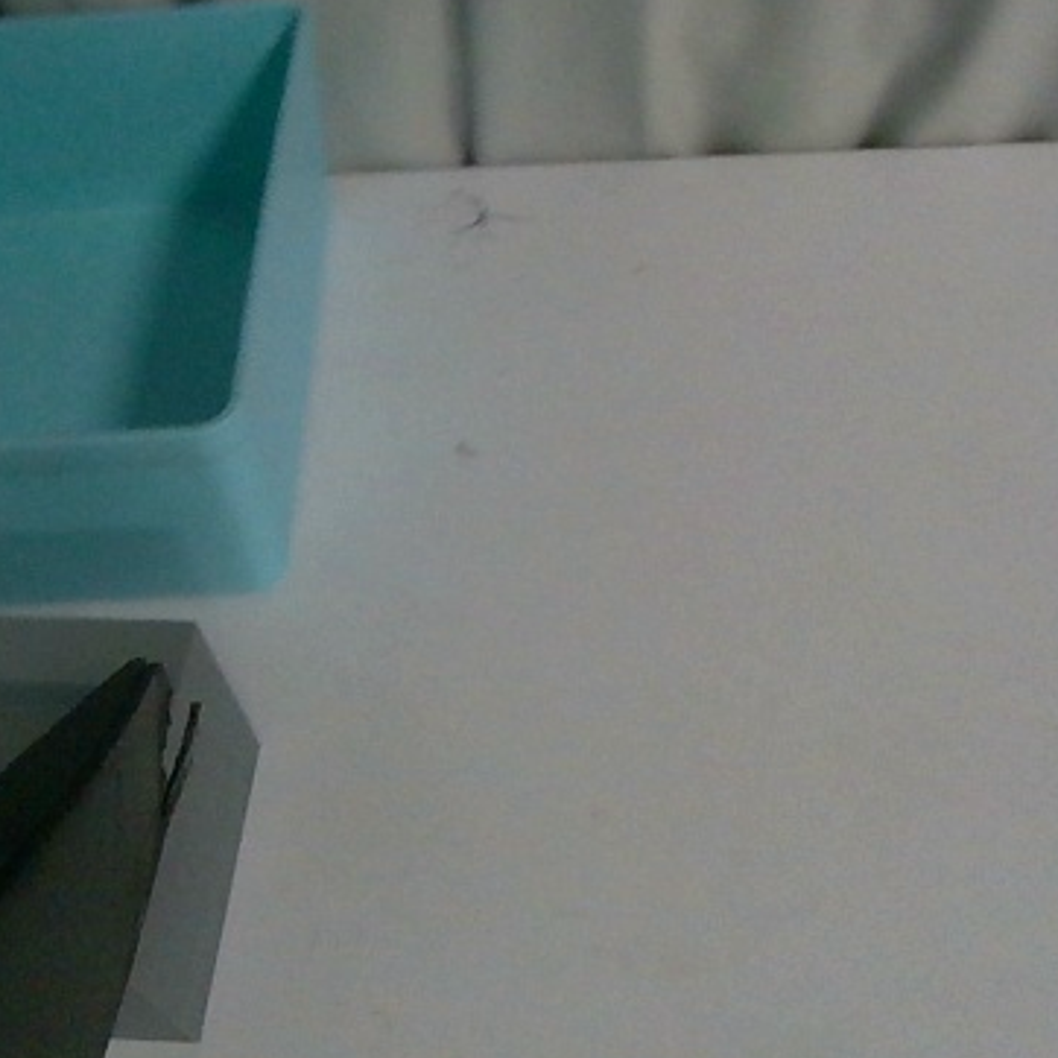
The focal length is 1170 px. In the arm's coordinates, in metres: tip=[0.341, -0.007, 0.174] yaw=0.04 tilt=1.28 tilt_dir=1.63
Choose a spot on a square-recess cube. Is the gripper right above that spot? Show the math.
Square-recess cube: at (220, 860)
Going straight down, the gripper lands: below the image
Gap right in the image: about -0.107 m
Gap up in the image: about 0.089 m
Image right, in the arm's axes = (cos(yaw), sin(yaw)) = (cos(0.04), sin(0.04)) = (0.999, 0.040)
Image up, in the arm's axes = (-sin(yaw), cos(yaw)) = (-0.040, 0.999)
Move = gap right * image right + gap up * image up = -0.107 * (0.999, 0.040) + 0.089 * (-0.040, 0.999) = (-0.110, 0.085) m
Goal = tip + move = (0.341, -0.007) + (-0.110, 0.085) = (0.231, 0.078) m
Length of the move = sqrt((-0.110)^2 + 0.085^2) = 0.139 m
Lined up (within 0.02 m)? 0.139 >= 0.02, so no
